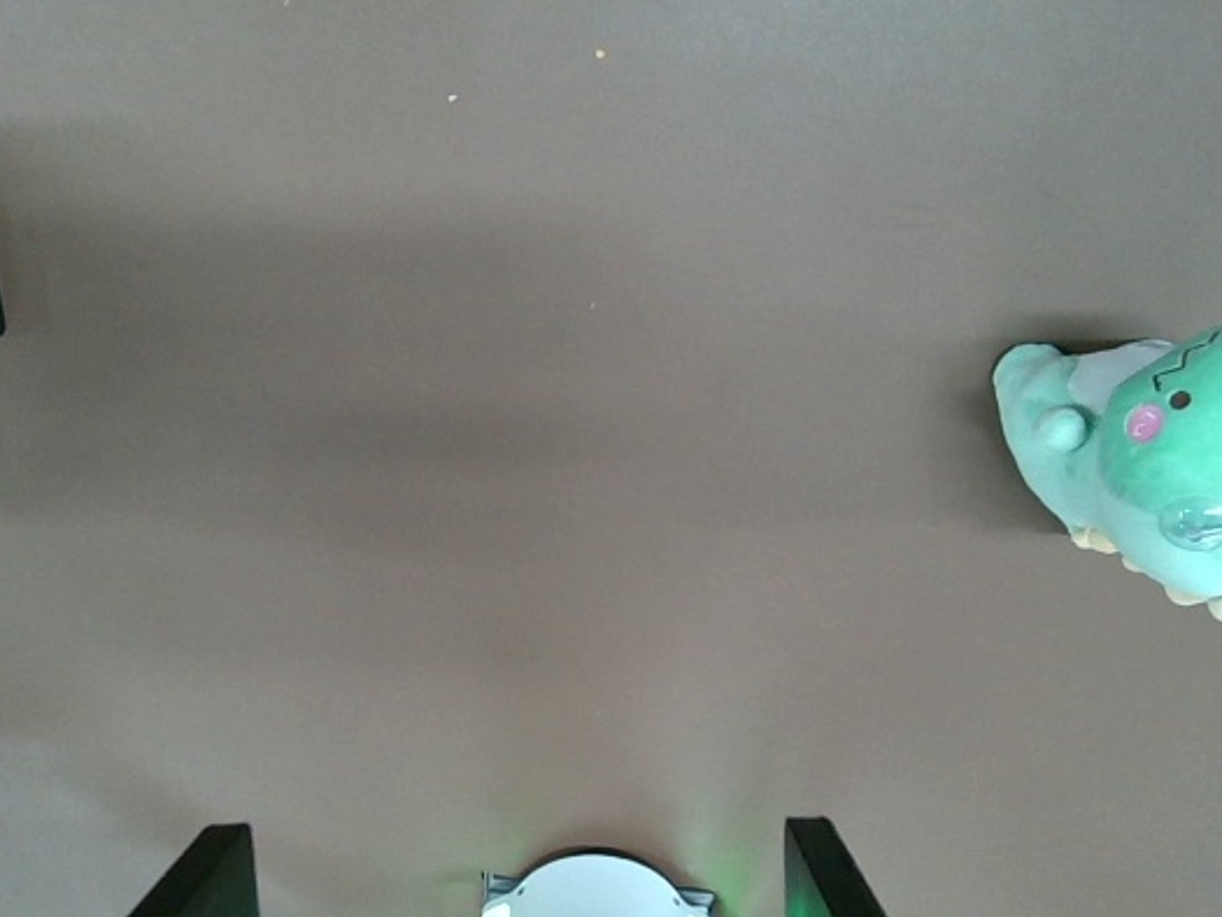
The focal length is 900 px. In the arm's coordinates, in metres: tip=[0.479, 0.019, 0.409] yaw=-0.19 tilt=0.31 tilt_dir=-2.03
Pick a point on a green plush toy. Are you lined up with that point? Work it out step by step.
Green plush toy: at (1171, 457)
Spot straight below the gripper: (612, 333)
Gap right in the picture ≈ 0.252 m
Gap up in the picture ≈ -0.017 m
Picture right, in the arm's axes = (cos(yaw), sin(yaw)) = (cos(-0.19), sin(-0.19)) = (0.982, -0.189)
Picture up, in the arm's axes = (-sin(yaw), cos(yaw)) = (0.189, 0.982)
Move = gap right · picture right + gap up · picture up = 0.252 · (0.982, -0.189) + (-0.017) · (0.189, 0.982) = (0.244, -0.064) m
Target = tip + move = (0.479, 0.019) + (0.244, -0.064) = (0.723, -0.045) m
Length of the move = √(0.244² + (-0.064)²) = 0.252 m
Lined up (within 0.02 m)? 0.252 ≥ 0.02, so no
